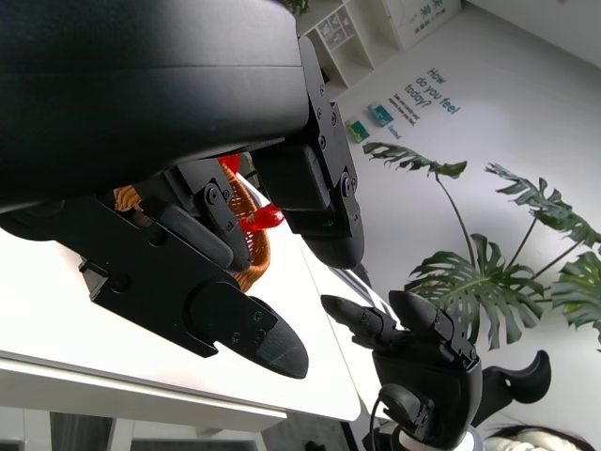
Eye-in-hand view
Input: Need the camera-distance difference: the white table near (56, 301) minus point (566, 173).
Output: -228 centimetres
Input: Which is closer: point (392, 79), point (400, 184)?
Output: point (400, 184)
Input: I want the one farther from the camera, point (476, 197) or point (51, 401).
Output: point (476, 197)
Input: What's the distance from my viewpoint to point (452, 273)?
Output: 165 centimetres
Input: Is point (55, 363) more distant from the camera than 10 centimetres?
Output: yes
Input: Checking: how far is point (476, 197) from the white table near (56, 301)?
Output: 292 centimetres
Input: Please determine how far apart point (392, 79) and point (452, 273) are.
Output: 262 centimetres
